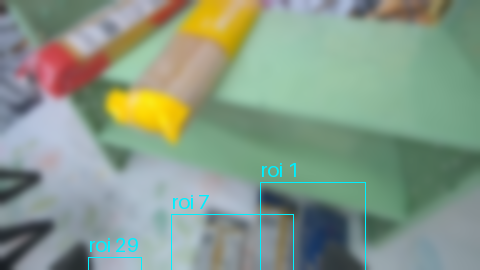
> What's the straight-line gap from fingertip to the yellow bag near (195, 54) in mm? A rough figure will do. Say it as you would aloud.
one hundred eighty-eight millimetres
